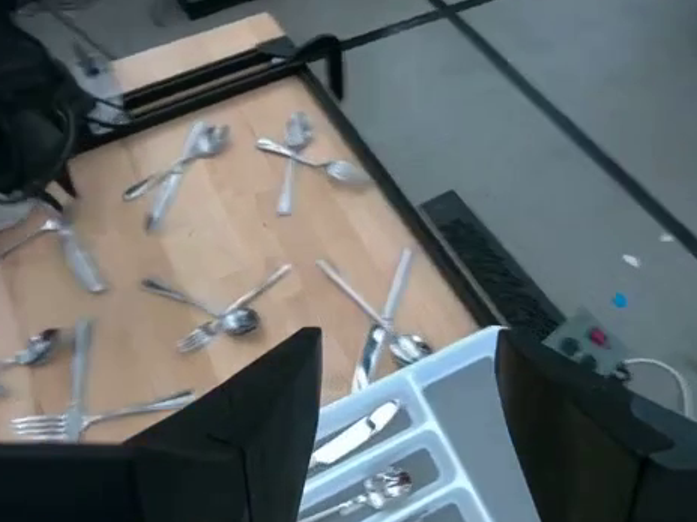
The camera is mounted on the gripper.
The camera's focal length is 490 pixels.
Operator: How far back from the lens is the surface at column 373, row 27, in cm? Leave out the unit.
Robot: 235.6
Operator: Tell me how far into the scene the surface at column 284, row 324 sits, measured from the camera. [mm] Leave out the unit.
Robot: 600
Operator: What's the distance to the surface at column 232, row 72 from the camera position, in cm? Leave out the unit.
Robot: 83.3
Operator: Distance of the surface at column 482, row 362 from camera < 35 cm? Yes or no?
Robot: No
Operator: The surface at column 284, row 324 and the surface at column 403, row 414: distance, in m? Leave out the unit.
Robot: 0.185
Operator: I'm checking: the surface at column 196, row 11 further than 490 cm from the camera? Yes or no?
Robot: No
